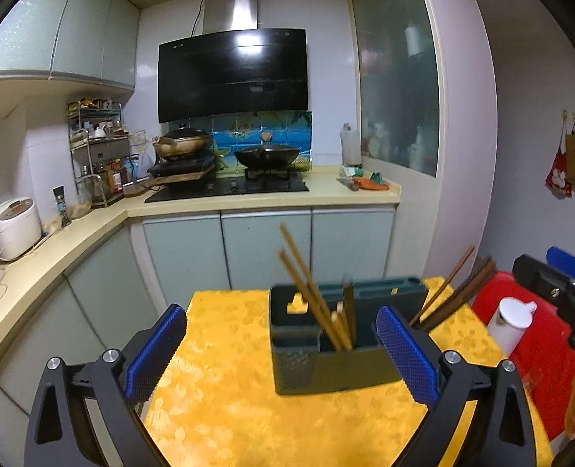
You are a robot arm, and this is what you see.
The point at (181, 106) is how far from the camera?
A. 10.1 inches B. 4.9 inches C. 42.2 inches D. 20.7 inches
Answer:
C.
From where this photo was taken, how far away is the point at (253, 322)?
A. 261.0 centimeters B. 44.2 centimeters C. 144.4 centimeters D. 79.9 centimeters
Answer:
B.
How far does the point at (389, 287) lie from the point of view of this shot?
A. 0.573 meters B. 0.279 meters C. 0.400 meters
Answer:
B.
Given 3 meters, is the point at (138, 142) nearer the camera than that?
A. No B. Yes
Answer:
B.
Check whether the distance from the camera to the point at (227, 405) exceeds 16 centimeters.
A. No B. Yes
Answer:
B.
